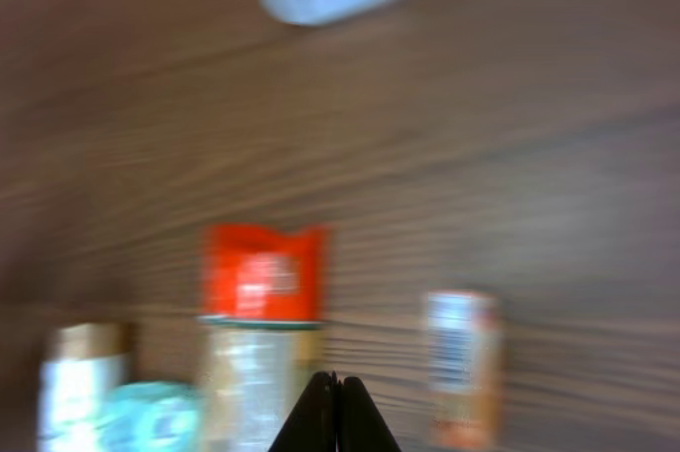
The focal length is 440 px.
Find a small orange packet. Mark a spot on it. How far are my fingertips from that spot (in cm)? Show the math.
Where the fingertips would meet: pixel (337, 398), depth: about 9.5 cm
Small orange packet: pixel (264, 273), depth: about 26.6 cm
Ahead = object depth - fingertip depth = 26.6 - 9.5 = 17.1 cm
Right of the fingertips: about -4.5 cm
Down from the fingertips: about -1.4 cm
Total distance = sqrt(ahead^2 + right^2 + down^2) = sqrt(17.1^2 + (-4.5)^2 + (-1.4)^2) = 17.7 cm
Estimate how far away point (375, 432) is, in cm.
6.6
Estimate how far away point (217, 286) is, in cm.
27.5
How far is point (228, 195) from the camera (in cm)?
33.0
